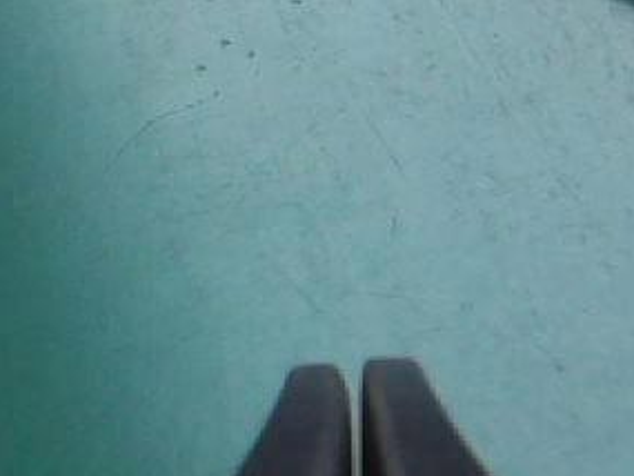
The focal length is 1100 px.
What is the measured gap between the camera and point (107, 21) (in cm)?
37.5

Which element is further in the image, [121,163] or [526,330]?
[121,163]

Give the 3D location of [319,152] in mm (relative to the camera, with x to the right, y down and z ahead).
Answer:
(1, -26, 335)

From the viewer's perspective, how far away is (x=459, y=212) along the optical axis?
1.047 feet

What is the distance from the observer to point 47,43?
37.1 cm

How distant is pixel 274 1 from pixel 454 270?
0.413 ft

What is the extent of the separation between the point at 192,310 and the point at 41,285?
45mm

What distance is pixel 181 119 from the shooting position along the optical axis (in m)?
0.35

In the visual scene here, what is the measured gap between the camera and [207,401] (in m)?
0.29

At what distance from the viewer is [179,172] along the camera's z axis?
1.096 ft

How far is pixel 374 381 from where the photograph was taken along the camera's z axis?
113 mm

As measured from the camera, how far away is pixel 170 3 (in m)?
0.38

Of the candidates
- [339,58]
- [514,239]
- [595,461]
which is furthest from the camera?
[339,58]

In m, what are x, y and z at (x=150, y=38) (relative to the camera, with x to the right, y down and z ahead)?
(-0.056, -0.067, 0.369)

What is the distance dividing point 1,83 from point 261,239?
0.11m

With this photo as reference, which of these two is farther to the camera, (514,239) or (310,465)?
(514,239)

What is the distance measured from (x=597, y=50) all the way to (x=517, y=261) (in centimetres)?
8.9

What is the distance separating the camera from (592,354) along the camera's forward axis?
29.0 centimetres

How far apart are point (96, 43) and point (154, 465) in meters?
0.15

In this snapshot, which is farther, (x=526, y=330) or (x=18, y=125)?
(x=18, y=125)

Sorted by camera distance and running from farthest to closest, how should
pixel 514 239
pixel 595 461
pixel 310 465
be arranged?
pixel 514 239 > pixel 595 461 > pixel 310 465

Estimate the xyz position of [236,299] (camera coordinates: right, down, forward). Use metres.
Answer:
(-0.022, 0.017, 0.306)

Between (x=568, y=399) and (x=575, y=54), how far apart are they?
4.89 inches
